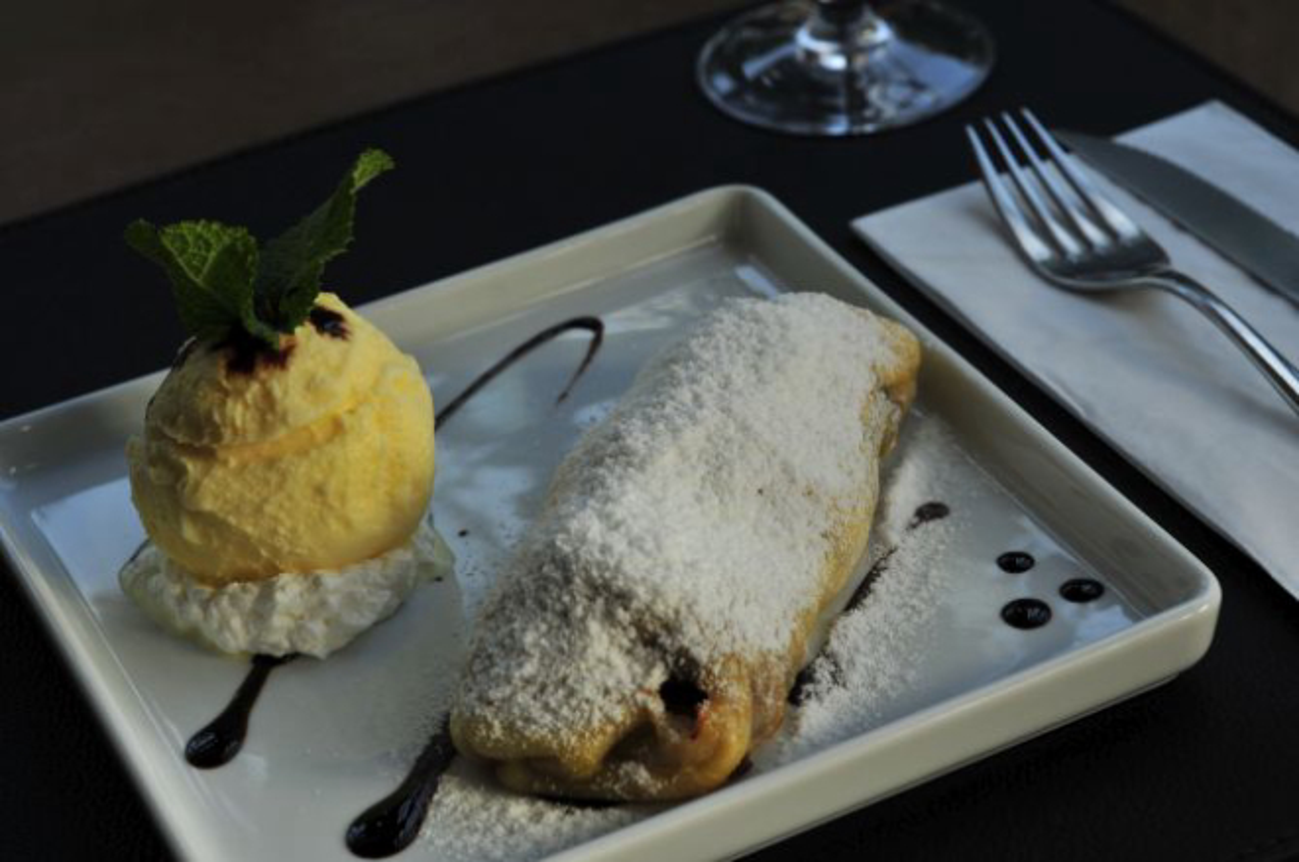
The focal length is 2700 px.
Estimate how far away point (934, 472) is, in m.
0.544
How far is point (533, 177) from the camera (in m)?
0.683
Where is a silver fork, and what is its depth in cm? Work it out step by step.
Location: (1095, 234)
Endpoints: (965, 132), (1296, 391)
Size in pixels = √((1296 − 965)² + (391 − 132)²) = 420 px
Real size ≈ 9.6 cm
Depth = focal length × real size / size in pixels = 2700 × 9.6 / 420 = 61.7 cm
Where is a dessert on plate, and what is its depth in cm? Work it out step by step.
Location: (686, 558)
Endpoints: (525, 790), (859, 311)
Size in pixels = √((859 − 525)² + (790 − 311)²) = 584 px
Real size ≈ 10.7 cm
Depth = focal length × real size / size in pixels = 2700 × 10.7 / 584 = 49.5 cm
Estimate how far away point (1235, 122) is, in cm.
66.3
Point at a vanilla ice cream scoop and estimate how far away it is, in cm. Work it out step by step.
Location: (285, 450)
Endpoints: (140, 509), (427, 395)
Size in pixels = √((427 − 140)² + (509 − 395)²) = 309 px
Real size ≈ 5.9 cm
Depth = focal length × real size / size in pixels = 2700 × 5.9 / 309 = 51.6 cm
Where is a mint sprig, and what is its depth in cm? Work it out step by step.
Location: (250, 271)
Endpoints: (173, 295), (392, 165)
Size in pixels = √((392 − 173)² + (295 − 165)²) = 255 px
Real size ≈ 4.8 cm
Depth = focal length × real size / size in pixels = 2700 × 4.8 / 255 = 50.8 cm
